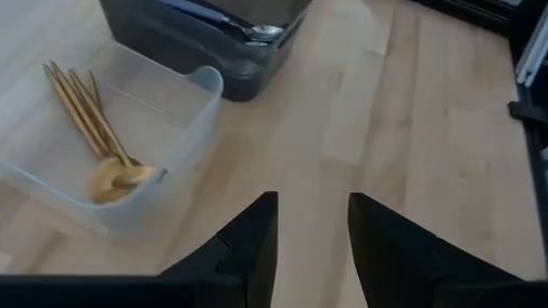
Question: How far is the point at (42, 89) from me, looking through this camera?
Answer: 322 mm

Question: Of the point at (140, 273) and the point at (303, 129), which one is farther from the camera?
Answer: the point at (303, 129)

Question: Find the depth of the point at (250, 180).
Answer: 312 mm

